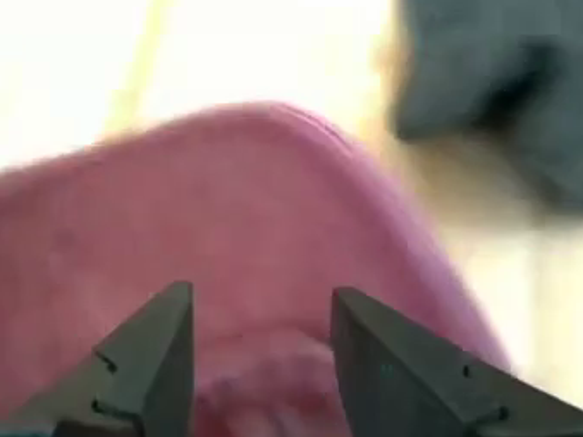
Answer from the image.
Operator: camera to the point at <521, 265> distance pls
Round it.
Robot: It's about 10 in away.
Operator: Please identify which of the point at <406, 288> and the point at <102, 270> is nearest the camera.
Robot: The point at <102, 270> is nearer.
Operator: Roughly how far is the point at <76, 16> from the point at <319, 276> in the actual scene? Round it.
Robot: It comes to 5 in.
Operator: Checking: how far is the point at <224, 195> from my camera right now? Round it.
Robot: That's 8 in.
